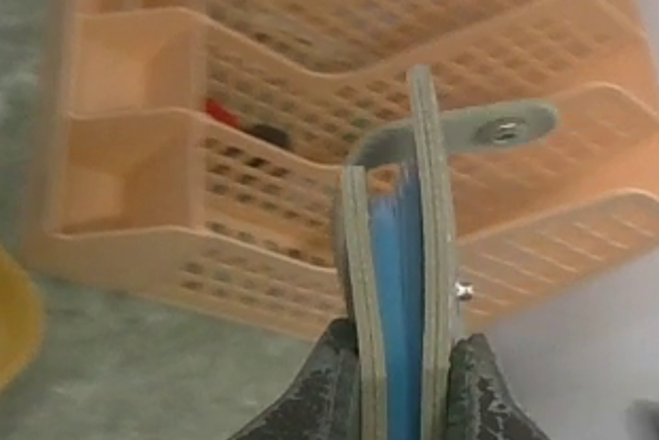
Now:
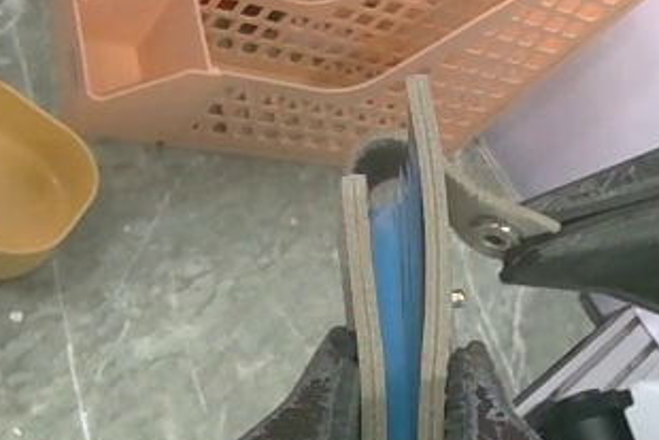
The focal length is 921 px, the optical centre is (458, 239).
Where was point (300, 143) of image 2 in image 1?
[277, 314]
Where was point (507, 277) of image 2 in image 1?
moved
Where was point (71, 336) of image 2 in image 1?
out of view
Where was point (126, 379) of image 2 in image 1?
out of view
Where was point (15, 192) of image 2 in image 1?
out of view
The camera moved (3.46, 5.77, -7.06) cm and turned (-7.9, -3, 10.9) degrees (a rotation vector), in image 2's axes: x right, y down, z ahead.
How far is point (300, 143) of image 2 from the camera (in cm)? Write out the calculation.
Match in image 1: (277, 314)
Lens distortion: small
With the camera's turn undone = (277, 314) rotated by (7.9, 3, -10.9) degrees = (332, 215)
Disparity in y = 215 − 143 = 72 px
Pixels from centre = 215 − 239 = -24 px
Depth = (focal length × move down − pixels from centre × move ahead) ÷ disparity = (921 × 5.77 − (-24) × (-7.06)) ÷ 72 = (5314.17 − 169.44) ÷ 72 = 5144.73 ÷ 72 = 71.5 cm
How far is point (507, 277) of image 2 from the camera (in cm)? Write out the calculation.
Match in image 1: it moved, so can't triangulate
Estimated depth ≈ 17.8 cm
